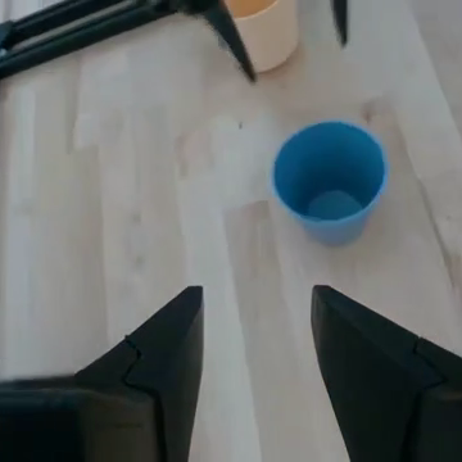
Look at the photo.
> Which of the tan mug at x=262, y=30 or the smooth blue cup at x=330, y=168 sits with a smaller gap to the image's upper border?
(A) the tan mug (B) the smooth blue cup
(A) the tan mug
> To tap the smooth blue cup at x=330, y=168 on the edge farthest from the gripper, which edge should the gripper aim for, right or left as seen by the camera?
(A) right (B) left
(A) right
